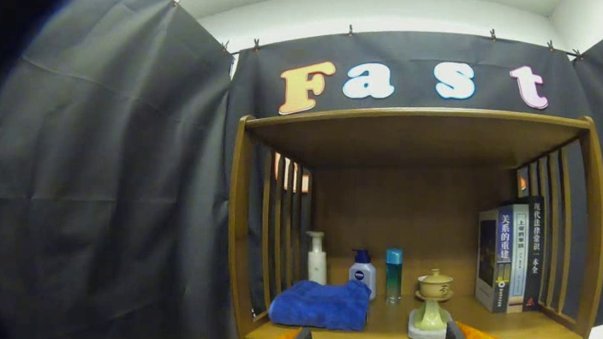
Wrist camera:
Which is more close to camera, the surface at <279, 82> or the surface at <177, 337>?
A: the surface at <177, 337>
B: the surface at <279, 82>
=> A
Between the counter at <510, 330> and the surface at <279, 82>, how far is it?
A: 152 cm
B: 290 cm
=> A
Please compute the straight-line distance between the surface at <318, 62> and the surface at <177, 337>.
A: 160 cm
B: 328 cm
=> A
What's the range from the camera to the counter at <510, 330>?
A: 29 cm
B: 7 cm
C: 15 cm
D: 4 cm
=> A
